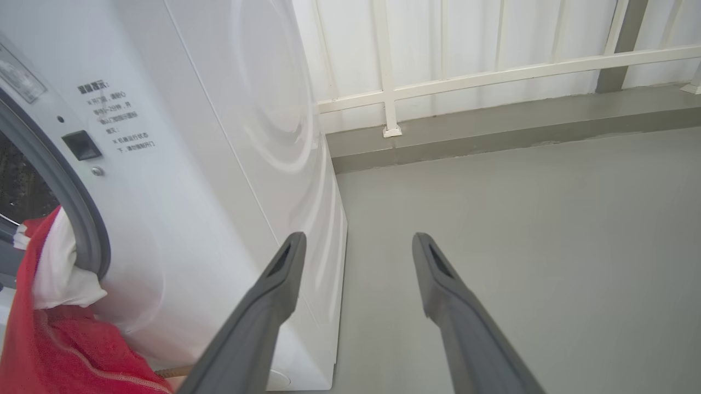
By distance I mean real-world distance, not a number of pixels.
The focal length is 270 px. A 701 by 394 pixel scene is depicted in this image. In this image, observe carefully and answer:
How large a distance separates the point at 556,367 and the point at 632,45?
111.3 centimetres

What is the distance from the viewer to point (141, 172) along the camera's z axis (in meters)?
0.192

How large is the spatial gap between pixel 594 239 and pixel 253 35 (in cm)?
75.1

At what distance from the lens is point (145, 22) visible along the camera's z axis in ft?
0.509

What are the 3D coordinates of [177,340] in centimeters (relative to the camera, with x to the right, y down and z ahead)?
(-22.7, 18.7, 34.7)

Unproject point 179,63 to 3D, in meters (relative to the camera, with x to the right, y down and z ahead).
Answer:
(-0.117, -0.092, 0.181)

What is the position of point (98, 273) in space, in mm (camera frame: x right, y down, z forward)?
(-289, 87, 300)

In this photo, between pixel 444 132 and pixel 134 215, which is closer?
pixel 134 215

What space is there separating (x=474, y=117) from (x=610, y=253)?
2.157ft

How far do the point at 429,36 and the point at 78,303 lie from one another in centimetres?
107.8

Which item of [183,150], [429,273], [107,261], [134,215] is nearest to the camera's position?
[429,273]

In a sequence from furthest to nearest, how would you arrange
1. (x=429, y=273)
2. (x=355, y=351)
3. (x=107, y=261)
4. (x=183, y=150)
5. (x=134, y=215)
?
(x=355, y=351), (x=107, y=261), (x=134, y=215), (x=183, y=150), (x=429, y=273)

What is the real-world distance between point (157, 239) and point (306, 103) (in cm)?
34.0

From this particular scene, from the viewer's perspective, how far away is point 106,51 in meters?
0.146

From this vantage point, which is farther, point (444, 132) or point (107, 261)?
point (444, 132)

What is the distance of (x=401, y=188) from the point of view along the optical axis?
86.6cm

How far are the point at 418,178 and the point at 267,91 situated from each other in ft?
2.161

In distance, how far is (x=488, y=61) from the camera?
94.7 centimetres

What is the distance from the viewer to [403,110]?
1.113 metres

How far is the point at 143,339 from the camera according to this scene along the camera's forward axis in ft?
1.147

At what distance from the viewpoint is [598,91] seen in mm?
1017

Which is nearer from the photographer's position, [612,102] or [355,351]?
[355,351]

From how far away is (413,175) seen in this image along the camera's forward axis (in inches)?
35.90
